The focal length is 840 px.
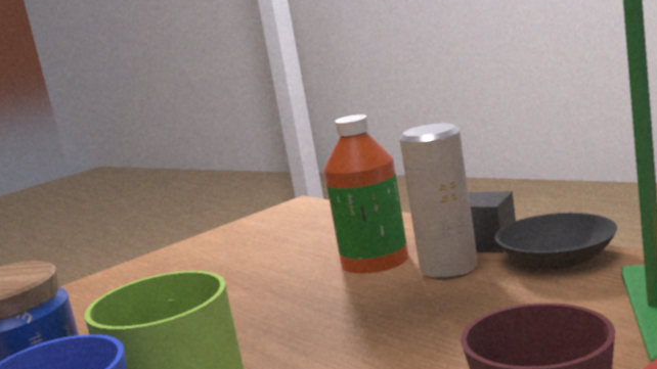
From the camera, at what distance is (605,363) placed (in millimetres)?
424

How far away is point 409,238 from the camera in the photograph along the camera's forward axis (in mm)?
885

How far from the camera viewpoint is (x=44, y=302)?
50.2 cm

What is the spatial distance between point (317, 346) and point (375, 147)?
8.41 inches

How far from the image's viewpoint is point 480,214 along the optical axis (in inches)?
31.35

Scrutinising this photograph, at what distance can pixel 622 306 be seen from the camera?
0.647 meters

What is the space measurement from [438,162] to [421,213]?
5.0 cm

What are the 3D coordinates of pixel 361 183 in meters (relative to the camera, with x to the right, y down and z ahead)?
(0.031, -0.001, 0.783)

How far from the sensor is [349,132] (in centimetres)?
79.1

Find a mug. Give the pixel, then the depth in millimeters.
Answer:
[181, 365], 478 millimeters

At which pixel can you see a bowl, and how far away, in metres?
(557,238), 0.791 metres

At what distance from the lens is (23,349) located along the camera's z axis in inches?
19.22

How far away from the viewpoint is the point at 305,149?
8.933ft

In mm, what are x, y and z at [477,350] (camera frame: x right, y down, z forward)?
(83, 93, 471)

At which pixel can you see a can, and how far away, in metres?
(439, 200), 0.734 metres
